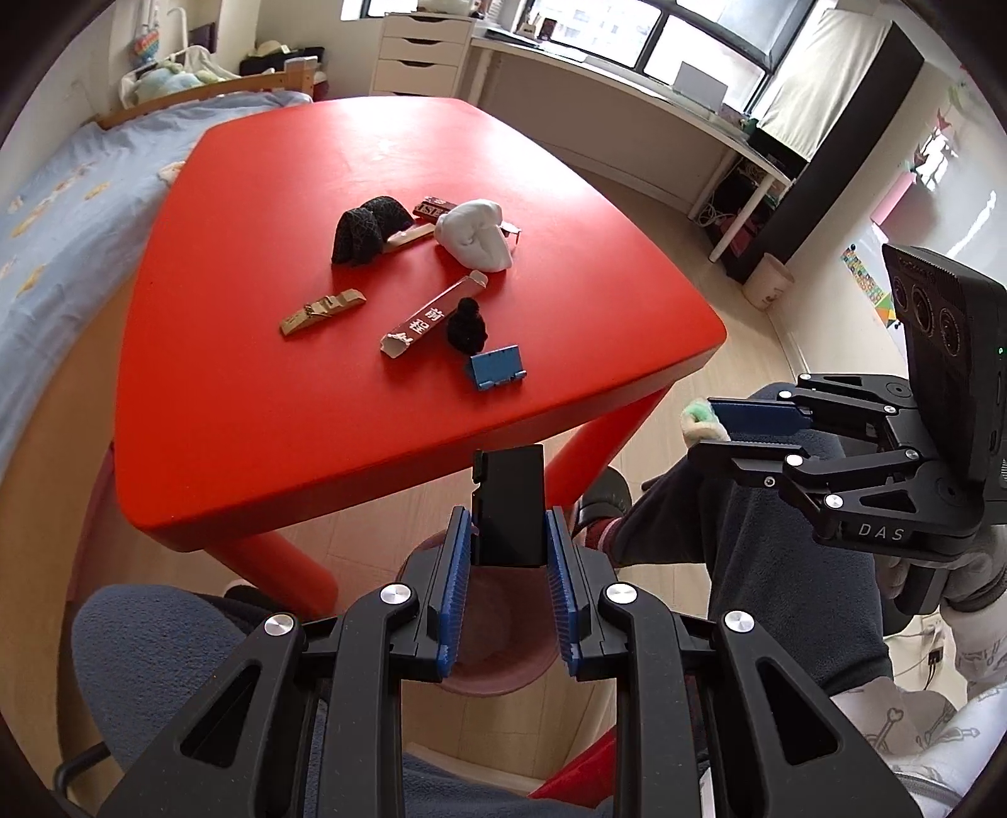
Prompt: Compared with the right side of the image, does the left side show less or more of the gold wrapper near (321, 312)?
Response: more

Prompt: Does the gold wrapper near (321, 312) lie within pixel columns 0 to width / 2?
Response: yes

